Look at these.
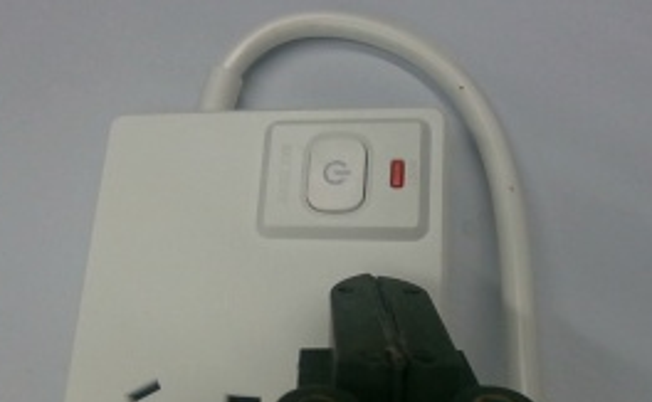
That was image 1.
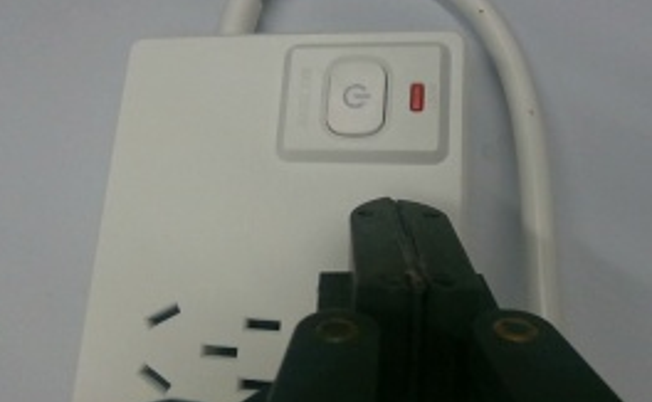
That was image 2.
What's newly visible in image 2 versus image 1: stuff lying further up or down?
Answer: Down
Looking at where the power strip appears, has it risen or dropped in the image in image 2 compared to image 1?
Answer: Risen
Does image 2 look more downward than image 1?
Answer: Yes
